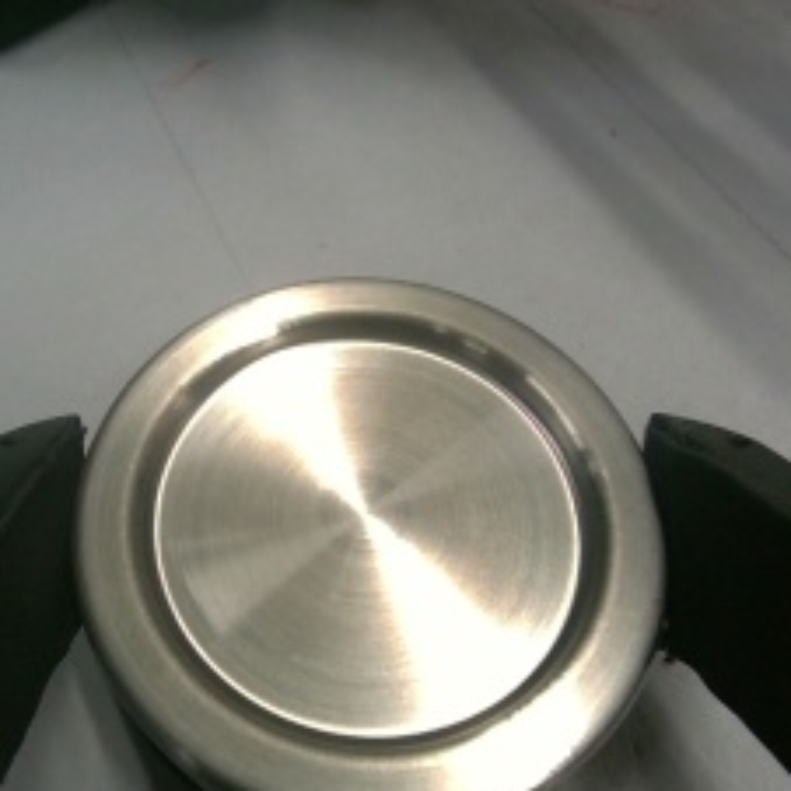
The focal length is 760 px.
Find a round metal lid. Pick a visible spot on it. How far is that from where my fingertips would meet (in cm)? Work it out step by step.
Where the fingertips would meet: pixel (352, 463), depth: about 11.2 cm
Round metal lid: pixel (369, 537), depth: about 8.0 cm
Forward = object depth - fingertip depth = 8.0 - 11.2 = -3.2 cm
Right of the fingertips: about -0.1 cm
Down from the fingertips: about 0.6 cm
Straight-line distance = sqrt(forward^2 + right^2 + down^2) = sqrt((-3.2)^2 + (-0.1)^2 + 0.6^2) = 3.3 cm
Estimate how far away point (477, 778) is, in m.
0.067
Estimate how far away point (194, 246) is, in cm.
14.0
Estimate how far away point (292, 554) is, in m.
0.079
